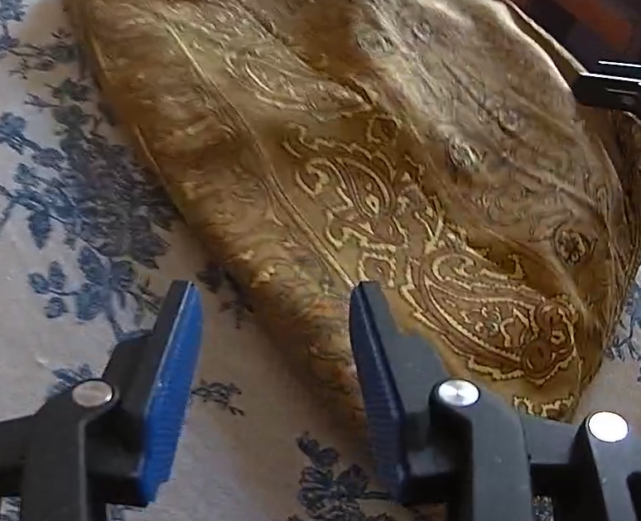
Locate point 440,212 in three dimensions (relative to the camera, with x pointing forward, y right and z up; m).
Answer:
(0.215, 0.052, 0.020)

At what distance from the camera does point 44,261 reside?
0.174 metres

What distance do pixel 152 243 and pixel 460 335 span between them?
12.3 cm

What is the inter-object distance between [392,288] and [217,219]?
0.071m

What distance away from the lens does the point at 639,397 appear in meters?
0.213

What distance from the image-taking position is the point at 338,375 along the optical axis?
0.167 m

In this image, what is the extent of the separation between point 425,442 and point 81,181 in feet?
0.596

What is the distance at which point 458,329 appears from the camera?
18.4 cm

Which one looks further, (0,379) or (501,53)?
(501,53)

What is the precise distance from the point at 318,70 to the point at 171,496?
19.7cm

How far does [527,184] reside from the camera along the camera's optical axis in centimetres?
22.9

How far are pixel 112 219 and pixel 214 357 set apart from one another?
7.1cm

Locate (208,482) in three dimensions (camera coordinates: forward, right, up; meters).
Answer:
(0.151, -0.034, -0.073)

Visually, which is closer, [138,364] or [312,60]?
[138,364]

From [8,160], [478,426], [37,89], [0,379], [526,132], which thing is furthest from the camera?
[526,132]

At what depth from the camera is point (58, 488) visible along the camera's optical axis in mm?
58

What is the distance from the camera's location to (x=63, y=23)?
0.253 metres

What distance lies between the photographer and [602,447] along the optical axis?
6.8 cm

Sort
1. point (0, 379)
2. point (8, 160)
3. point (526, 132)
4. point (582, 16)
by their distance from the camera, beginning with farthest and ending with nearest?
point (582, 16), point (526, 132), point (8, 160), point (0, 379)

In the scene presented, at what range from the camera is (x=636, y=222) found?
9.47 inches

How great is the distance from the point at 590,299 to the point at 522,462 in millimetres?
163

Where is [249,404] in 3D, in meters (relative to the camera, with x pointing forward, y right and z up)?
(0.170, -0.023, -0.050)

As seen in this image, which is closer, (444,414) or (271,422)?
(444,414)
